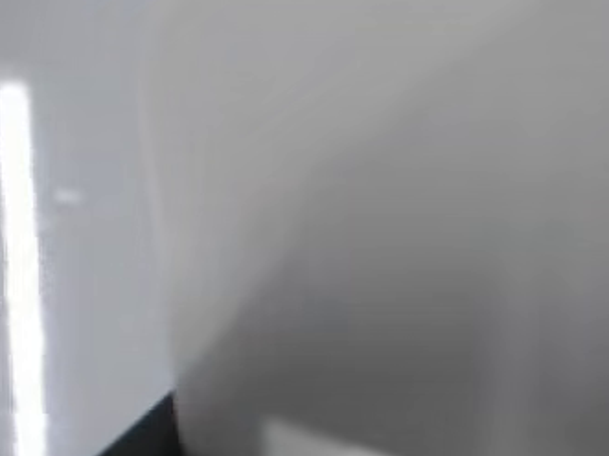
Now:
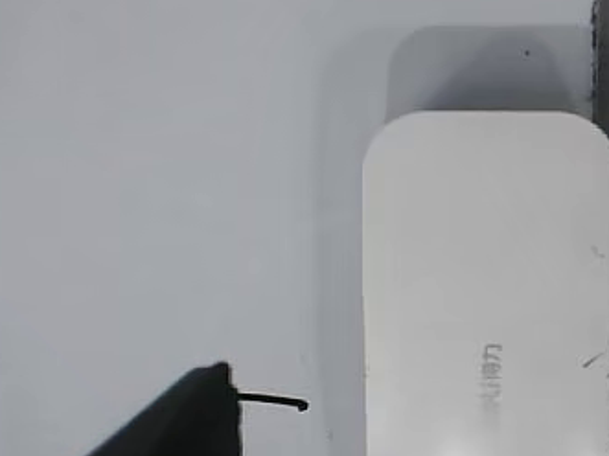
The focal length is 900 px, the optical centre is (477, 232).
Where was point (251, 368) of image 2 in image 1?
out of view
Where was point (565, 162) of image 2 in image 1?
out of view
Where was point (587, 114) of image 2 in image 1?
out of view
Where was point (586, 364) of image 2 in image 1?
out of view
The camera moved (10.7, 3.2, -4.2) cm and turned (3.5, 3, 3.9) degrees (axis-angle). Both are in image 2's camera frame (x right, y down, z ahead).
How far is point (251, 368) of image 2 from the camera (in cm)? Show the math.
In image 1: out of view, so can't triangulate
Estimated depth ≈ 25.3 cm
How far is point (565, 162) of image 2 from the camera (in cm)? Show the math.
In image 1: out of view, so can't triangulate
Estimated depth ≈ 21.2 cm
